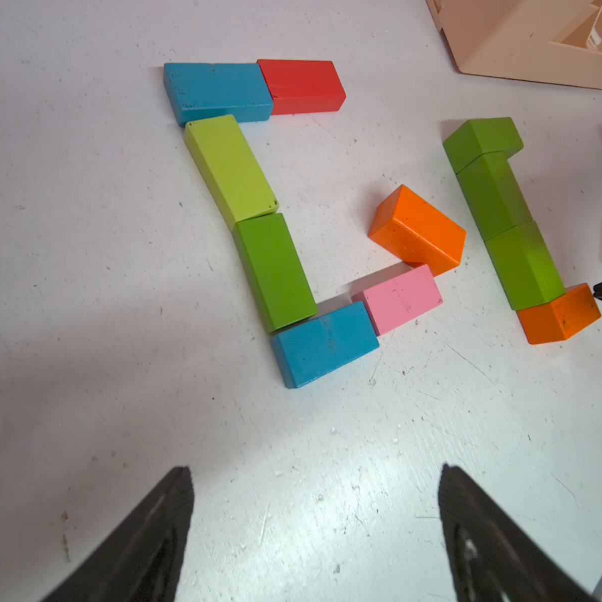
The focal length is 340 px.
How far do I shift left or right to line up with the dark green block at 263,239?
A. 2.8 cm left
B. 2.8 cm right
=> A
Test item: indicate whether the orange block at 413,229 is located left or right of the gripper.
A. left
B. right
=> B
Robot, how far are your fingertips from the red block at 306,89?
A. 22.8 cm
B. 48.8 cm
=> A
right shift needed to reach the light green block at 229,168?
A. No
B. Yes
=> A
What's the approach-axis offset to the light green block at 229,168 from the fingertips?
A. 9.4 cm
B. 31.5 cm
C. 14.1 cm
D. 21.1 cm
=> C
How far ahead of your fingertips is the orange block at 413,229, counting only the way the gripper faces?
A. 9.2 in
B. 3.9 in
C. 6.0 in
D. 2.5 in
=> C
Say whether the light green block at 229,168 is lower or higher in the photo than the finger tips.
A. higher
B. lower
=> A
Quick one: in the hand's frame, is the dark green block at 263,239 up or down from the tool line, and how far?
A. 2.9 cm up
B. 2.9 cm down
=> A
